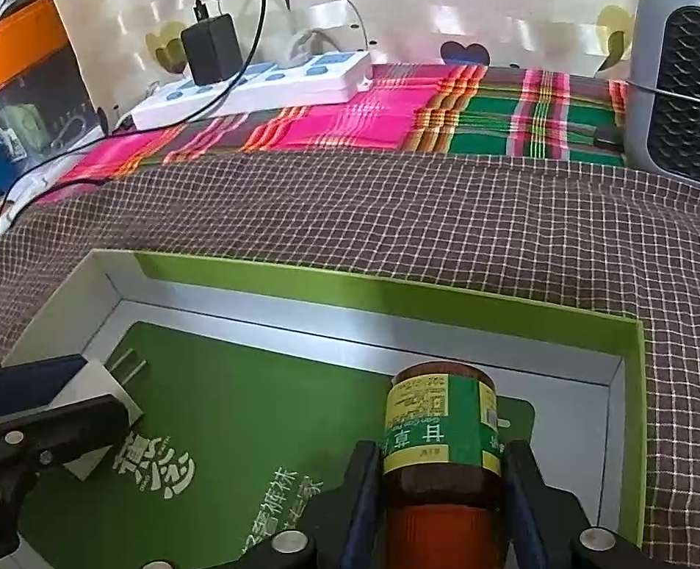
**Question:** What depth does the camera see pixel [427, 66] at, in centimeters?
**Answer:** About 39.8 centimeters.

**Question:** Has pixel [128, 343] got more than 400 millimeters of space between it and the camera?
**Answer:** No.

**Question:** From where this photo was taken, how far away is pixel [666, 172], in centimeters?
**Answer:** About 19.7 centimeters.

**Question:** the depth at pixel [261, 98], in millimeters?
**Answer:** About 376 millimeters.

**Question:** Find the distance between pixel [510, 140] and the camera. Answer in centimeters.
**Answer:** About 26.4 centimeters.

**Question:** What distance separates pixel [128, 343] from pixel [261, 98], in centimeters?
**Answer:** About 26.2 centimeters.

